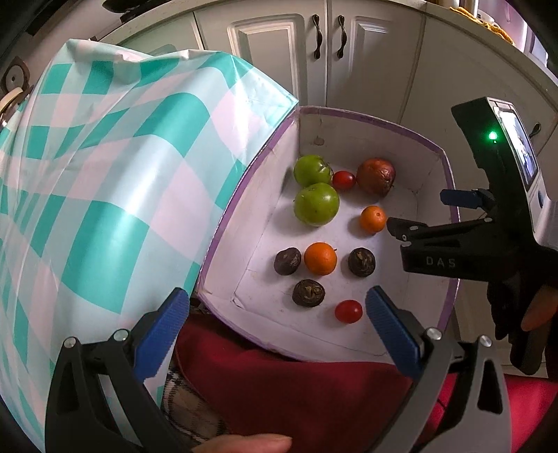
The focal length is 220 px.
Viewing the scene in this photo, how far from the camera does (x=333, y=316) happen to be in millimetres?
266

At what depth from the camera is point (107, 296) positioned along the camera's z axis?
0.078m

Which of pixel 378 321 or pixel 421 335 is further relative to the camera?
pixel 378 321

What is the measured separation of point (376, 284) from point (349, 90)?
21.04 inches

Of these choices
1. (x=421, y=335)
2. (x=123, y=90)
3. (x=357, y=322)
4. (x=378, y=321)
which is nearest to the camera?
(x=421, y=335)

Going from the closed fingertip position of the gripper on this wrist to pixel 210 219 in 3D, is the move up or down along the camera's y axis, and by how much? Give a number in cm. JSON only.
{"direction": "up", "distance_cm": 4.3}

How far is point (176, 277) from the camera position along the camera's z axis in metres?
0.133

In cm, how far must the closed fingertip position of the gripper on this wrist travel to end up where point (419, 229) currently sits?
11.0

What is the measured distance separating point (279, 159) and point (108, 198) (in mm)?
239

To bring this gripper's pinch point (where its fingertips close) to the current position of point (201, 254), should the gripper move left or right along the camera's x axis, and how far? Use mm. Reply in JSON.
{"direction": "left", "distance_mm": 60}

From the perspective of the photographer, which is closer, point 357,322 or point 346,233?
point 357,322

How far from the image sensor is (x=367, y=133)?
0.955 feet

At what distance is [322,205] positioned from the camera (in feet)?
0.922

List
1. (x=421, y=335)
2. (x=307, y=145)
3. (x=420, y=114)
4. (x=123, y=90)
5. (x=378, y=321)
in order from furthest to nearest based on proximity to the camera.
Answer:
(x=420, y=114) → (x=307, y=145) → (x=123, y=90) → (x=378, y=321) → (x=421, y=335)

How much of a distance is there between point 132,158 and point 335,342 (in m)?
0.293

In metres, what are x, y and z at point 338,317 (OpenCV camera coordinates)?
(0.079, 0.115, 0.255)

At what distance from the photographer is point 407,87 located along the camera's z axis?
0.481 metres

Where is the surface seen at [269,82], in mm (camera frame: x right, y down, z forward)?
(-9, -169, 204)

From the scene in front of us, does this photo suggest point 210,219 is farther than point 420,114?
No

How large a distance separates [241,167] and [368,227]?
0.202 metres

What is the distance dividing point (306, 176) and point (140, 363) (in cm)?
30.8

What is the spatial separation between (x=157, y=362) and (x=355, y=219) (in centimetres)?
31.7

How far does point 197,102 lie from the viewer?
0.139m

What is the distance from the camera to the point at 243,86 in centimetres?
18.4

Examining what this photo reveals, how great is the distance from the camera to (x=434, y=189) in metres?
0.258

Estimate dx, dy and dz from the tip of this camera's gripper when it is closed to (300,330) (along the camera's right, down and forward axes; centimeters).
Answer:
(3.0, 9.9, 13.1)

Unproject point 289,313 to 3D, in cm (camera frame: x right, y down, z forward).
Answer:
(1.6, 11.2, 27.3)
